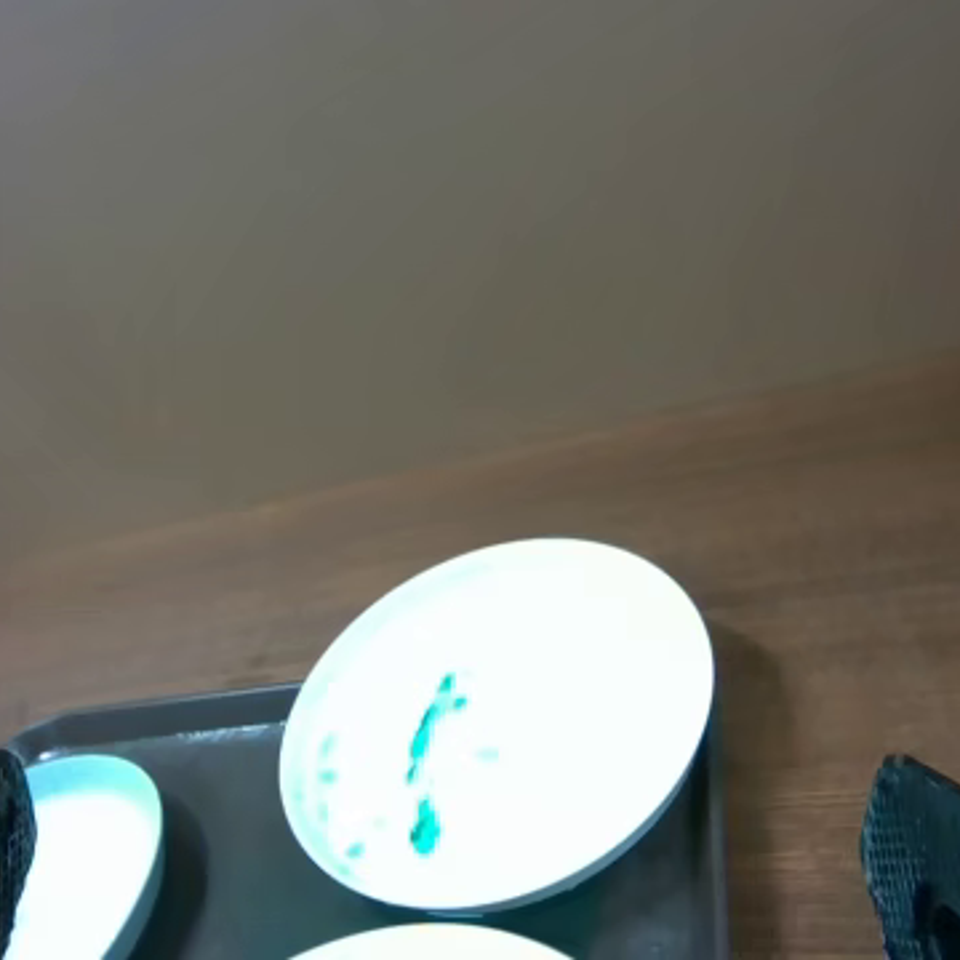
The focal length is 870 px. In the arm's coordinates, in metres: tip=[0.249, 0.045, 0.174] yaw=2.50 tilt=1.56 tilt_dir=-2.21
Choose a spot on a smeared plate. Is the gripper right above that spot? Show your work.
Smeared plate: at (500, 710)
Going straight down, the gripper lands: below the picture
Gap right in the picture ≈ -0.038 m
Gap up in the picture ≈ 0.220 m
Picture right, in the arm's axes = (cos(yaw), sin(yaw)) = (cos(2.50), sin(2.50)) = (-0.801, 0.598)
Picture up, in the arm's axes = (-sin(yaw), cos(yaw)) = (-0.598, -0.801)
Move = gap right × picture right + gap up × picture up = -0.038 × (-0.801, 0.598) + 0.220 × (-0.598, -0.801) = (-0.101, -0.199) m
Goal = tip + move = (0.249, 0.045) + (-0.101, -0.199) = (0.148, -0.154) m
Distance to move = √((-0.101)² + (-0.199)²) = 0.223 m
Lined up (within 0.02 m)? 0.223 ≥ 0.02, so no
